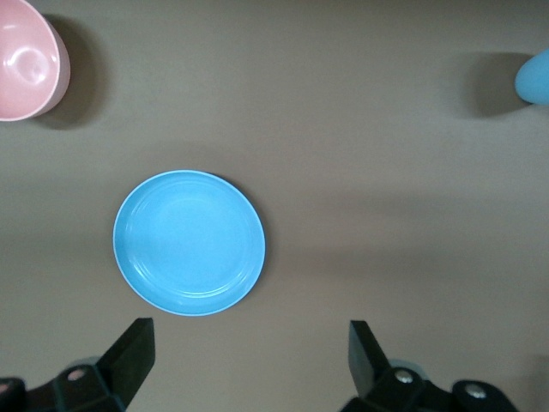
Q: How distant is the blue plate at pixel (189, 242) from the point at (473, 34)? [centimeters] No need to be exact.
A: 44
Q: distance the point at (106, 108) and the point at (240, 221)
[centimeters] No need to be exact.
A: 22
Q: How far from the point at (447, 283) is the point at (281, 199)? [centimeters] No need to be exact.
A: 26
Q: When you look at this picture and think about how far things are from the camera, which would you say is nearer, the point at (43, 361) or the point at (473, 34)?
A: point at (473, 34)
